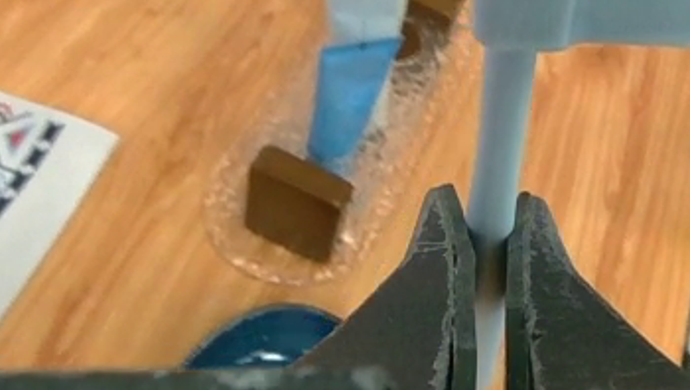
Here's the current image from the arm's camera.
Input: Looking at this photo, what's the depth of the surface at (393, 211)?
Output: roughly 23.3 in
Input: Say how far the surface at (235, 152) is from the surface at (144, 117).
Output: roughly 2.6 in
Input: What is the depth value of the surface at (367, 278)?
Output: roughly 22.2 in
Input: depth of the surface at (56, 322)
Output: roughly 20.9 in
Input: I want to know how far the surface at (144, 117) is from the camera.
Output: roughly 23.8 in
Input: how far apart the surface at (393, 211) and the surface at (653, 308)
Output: roughly 7.6 in
